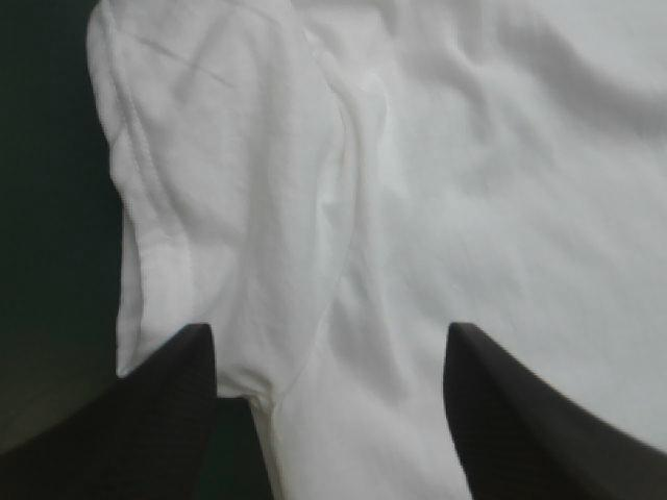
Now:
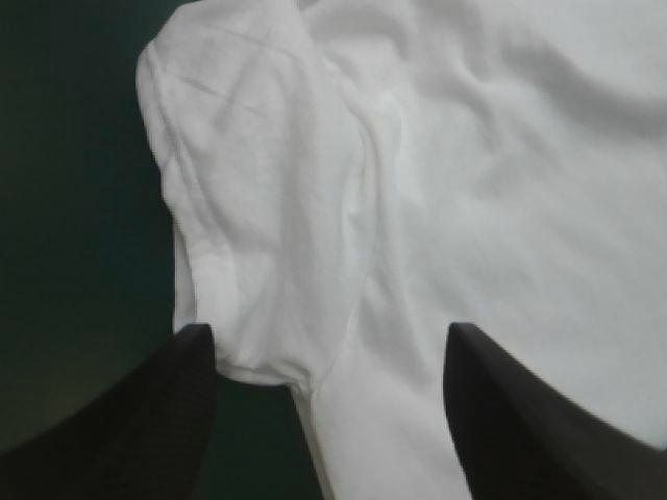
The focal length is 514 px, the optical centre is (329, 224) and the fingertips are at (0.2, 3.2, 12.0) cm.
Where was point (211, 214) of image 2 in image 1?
[166, 197]
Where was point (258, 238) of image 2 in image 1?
[220, 227]
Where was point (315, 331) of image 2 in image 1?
[280, 336]
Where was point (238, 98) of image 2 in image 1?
[202, 64]
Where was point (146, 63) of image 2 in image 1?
[98, 19]
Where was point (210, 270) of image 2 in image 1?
[162, 263]
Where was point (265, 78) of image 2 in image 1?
[235, 42]
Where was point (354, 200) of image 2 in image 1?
[331, 189]
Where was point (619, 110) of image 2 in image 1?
[619, 105]
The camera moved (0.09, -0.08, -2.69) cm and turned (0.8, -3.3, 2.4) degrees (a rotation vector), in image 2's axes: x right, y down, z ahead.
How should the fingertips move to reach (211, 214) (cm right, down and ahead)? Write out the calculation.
Same point in image 1: (166, 197)
Lens distortion: small, but there's too little parallax to triangulate reliably
Depth by eye: about 22.4 cm
Right of the camera = (x - centre x) * depth / focal length = (211 - 329) * 22.4 / 514 = -5.1 cm
Down from the camera = (y - centre y) * depth / focal length = (214 - 224) * 22.4 / 514 = -0.4 cm
From the fingertips = (right, down, depth) - fingertips = (-5.1, -0.4, 22.4) - (0.2, 3.2, 12.0) = (-5.3, -3.6, 10.4) cm
Would closing now pinch that exact spot? no
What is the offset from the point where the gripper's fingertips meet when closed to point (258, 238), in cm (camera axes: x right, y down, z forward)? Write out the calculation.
Same point in image 1: (220, 227)
Lens distortion: small
With the camera's turn undone = (220, 227) rotated by (-0.8, 3.3, -2.4) degrees = (251, 238)
Disparity in x = 251 - 258 = -7 px, too small to triangulate
Depth by eye: about 22.5 cm
Right of the camera = (x - centre x) * depth / focal length = (258 - 329) * 22.5 / 514 = -3.1 cm
Down from the camera = (y - centre y) * depth / focal length = (238 - 224) * 22.5 / 514 = 0.6 cm
From the fingertips = (right, down, depth) - fingertips = (-3.1, 0.6, 22.5) - (0.2, 3.2, 12.0) = (-3.3, -2.6, 10.5) cm
Would closing now pinch that exact spot? no
